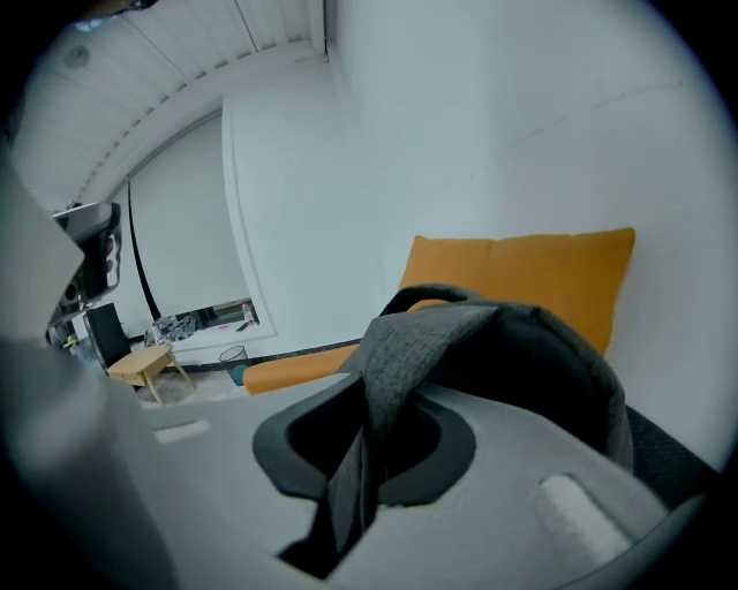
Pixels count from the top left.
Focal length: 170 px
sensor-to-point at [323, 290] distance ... 1260 mm
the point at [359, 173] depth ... 1068 mm
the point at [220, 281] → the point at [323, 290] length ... 970 mm
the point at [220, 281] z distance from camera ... 1250 mm
